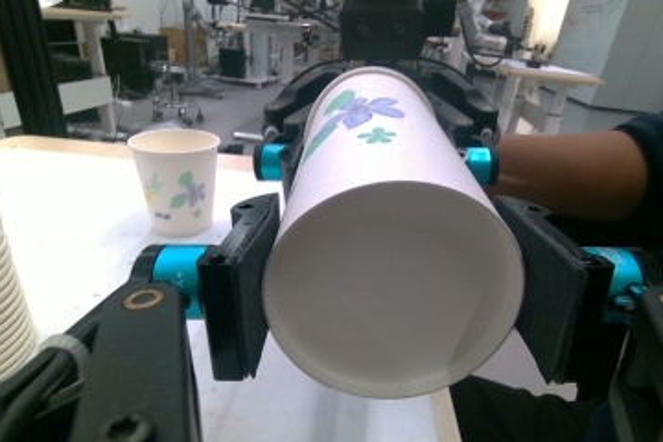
At what distance from the camera does the paper cup @ [175, 188] appear?
=> Depth: 32.8cm.
What is the true length of the paper cup @ [175, 188], not its size in pixels?
=> About 9.7cm, I think.
